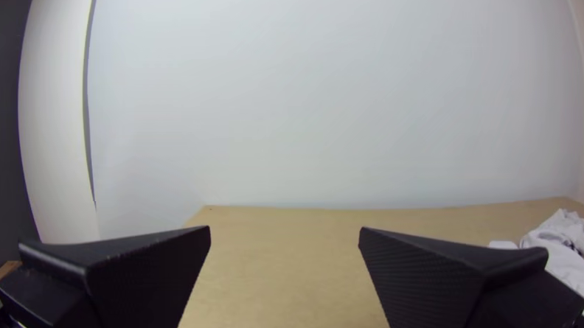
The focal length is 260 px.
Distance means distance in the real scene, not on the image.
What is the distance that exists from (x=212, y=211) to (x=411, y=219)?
1.426ft

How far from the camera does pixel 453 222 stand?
45.6 centimetres

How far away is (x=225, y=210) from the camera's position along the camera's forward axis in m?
0.56

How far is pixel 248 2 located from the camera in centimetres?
49.2

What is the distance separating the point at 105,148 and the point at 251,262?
0.55m

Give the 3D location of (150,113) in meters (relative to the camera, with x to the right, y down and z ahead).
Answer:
(-0.346, -0.125, 0.551)

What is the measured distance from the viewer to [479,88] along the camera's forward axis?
50.7 centimetres

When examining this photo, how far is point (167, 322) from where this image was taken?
64mm

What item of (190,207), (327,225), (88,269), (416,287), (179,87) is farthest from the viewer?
(190,207)

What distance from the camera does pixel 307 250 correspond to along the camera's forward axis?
38.7 cm

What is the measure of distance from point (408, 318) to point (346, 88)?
0.51 meters

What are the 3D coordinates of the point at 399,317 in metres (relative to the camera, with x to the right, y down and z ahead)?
(0.038, 0.053, 0.071)

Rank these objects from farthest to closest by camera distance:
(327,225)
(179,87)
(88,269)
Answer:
1. (179,87)
2. (327,225)
3. (88,269)

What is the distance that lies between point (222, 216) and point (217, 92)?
0.894ft

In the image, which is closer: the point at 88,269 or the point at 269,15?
the point at 88,269

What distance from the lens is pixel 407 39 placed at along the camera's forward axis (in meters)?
0.49

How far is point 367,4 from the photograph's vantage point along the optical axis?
1.582ft

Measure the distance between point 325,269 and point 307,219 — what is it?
182 mm

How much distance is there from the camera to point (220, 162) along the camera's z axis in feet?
1.86

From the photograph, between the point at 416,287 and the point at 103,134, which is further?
the point at 103,134

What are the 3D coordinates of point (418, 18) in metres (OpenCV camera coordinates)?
(0.304, -0.347, 0.481)

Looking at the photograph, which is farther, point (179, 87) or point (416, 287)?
point (179, 87)

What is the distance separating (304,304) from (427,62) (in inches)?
21.94
